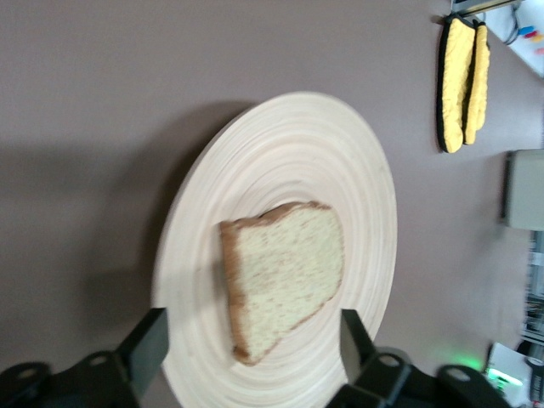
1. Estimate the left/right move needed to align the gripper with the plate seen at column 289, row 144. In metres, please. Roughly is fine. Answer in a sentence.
Seen from the wrist camera, the plate seen at column 289, row 144 is offset from the fingertips by 0.02 m to the right.
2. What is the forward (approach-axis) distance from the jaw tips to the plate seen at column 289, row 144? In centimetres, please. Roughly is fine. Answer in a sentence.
The axial distance from the jaws to the plate seen at column 289, row 144 is 13 cm.
